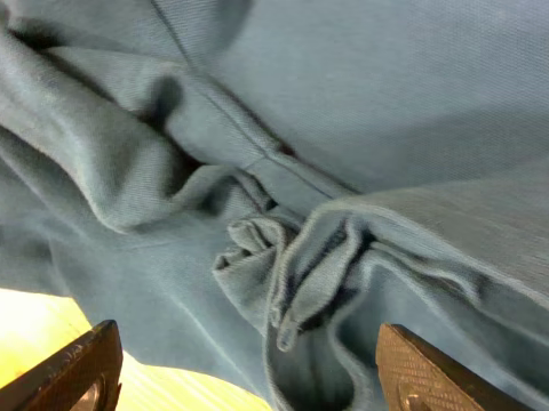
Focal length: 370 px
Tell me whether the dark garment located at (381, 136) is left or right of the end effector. Right.
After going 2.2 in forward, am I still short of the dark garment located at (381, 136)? Yes.
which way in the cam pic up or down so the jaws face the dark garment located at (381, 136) Up.
